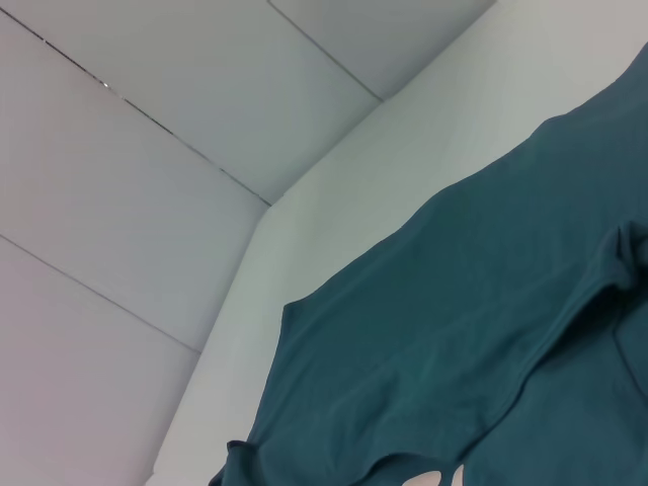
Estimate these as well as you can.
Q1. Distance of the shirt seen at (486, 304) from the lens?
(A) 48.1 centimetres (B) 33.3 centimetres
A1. A

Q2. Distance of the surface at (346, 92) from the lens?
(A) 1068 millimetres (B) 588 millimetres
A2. A

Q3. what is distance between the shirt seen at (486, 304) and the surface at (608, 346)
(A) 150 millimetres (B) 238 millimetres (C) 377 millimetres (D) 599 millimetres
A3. A

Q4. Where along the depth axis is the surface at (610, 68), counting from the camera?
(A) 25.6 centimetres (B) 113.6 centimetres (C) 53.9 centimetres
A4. C

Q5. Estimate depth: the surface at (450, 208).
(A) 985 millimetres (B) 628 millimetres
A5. B

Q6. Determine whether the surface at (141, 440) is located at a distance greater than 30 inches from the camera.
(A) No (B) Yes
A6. B

